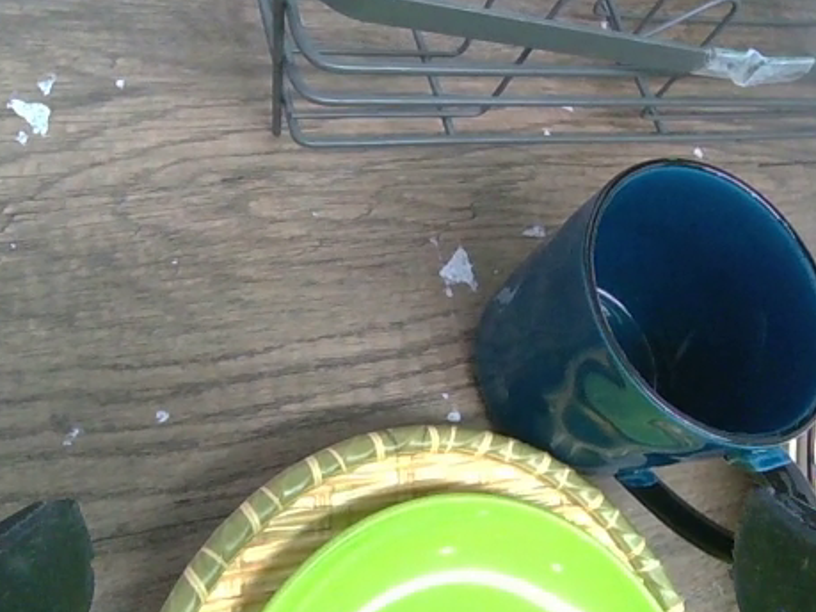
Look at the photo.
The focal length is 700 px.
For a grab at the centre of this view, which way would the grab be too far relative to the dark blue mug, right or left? left
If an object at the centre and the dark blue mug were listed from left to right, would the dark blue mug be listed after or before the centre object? after
